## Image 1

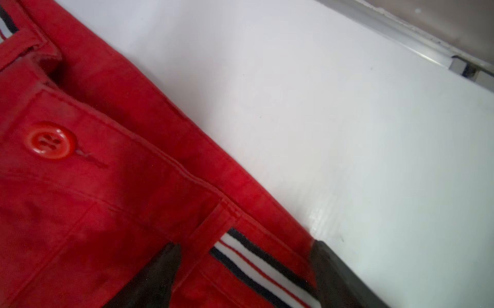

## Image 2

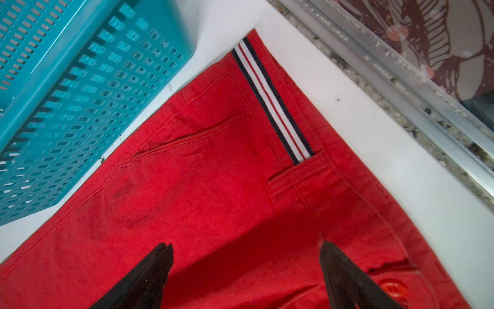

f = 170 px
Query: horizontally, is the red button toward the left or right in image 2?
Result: Right.
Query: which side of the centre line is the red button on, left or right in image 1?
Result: Left.
